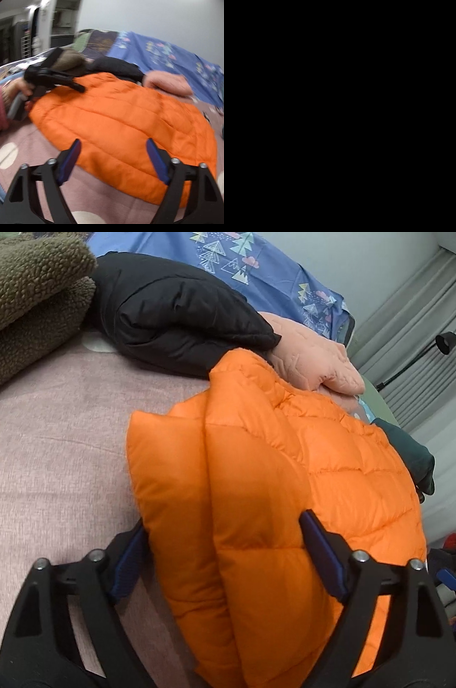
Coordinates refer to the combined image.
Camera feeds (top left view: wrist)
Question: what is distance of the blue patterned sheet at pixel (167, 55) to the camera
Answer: About 88.6 cm.

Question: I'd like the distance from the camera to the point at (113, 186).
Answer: Depth: 13.9 cm.

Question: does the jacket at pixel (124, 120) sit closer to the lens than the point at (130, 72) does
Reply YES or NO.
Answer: YES.

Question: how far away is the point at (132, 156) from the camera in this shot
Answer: Approximately 14.0 cm.

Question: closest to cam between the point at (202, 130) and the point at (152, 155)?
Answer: The nearer one is the point at (152, 155).

